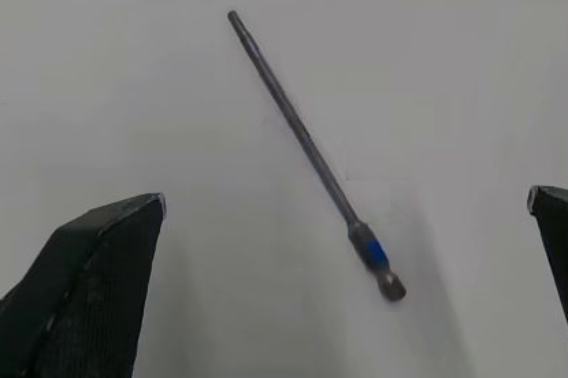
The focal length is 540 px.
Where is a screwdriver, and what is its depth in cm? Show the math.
Location: (362, 237)
Edges: (228, 14), (399, 299)
Apparent size = sqrt((399 - 228)^2 + (299 - 14)^2) = 332 px
True size: about 10.0 cm
Depth = focal length * true size / apparent size = 540 * 10.0 / 332 = 16.3 cm
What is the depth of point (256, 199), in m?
0.152
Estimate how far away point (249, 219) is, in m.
0.150
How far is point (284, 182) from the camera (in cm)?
15.6
